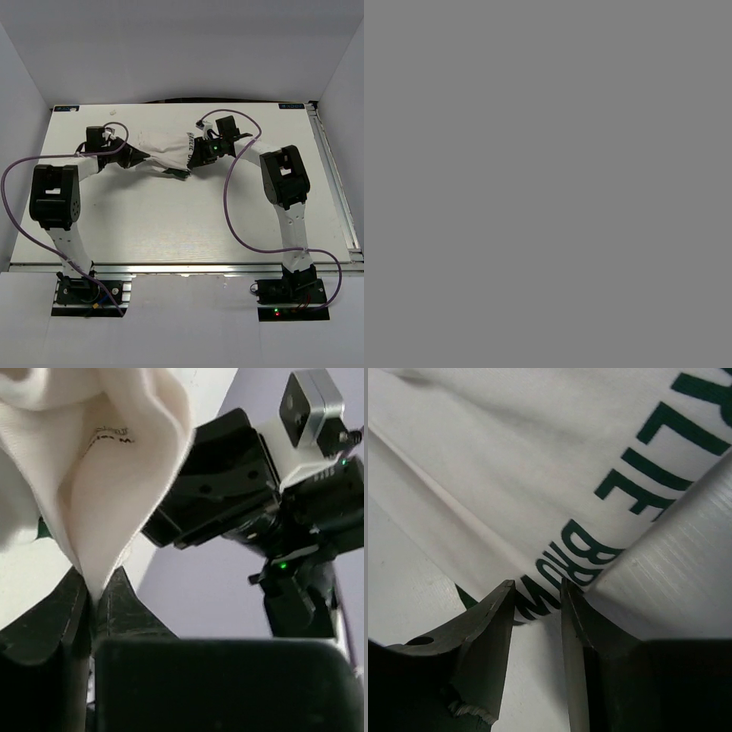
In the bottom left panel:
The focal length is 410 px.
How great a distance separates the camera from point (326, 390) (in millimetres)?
285

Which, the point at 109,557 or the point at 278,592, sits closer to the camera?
the point at 109,557

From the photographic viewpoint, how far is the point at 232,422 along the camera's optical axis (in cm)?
31.7

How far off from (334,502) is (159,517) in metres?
0.14

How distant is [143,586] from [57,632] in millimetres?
840

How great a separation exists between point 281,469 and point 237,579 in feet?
1.89

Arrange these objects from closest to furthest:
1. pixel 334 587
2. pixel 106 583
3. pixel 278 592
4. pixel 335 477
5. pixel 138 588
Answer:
pixel 106 583
pixel 335 477
pixel 278 592
pixel 334 587
pixel 138 588

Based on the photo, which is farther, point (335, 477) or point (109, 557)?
point (335, 477)

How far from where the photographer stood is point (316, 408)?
0.28m

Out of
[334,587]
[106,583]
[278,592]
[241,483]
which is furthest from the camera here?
[334,587]

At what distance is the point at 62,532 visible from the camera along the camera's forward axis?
0.12 m

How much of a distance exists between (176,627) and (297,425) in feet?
2.24

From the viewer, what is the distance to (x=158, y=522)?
0.32 m

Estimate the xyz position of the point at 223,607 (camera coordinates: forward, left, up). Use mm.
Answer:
(892, -83, -118)

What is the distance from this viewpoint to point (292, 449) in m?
0.31

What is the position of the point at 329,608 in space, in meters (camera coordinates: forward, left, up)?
(0.408, -0.133, -0.053)

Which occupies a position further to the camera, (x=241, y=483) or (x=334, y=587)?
(x=334, y=587)

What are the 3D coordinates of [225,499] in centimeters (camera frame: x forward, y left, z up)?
(30.3, -3.0, 3.7)

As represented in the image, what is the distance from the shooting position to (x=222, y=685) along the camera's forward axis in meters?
0.03

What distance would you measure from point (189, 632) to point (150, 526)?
24.70 inches

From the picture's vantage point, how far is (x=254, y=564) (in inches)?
33.99

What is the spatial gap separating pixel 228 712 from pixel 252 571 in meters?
0.84

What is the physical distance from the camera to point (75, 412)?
0.414ft
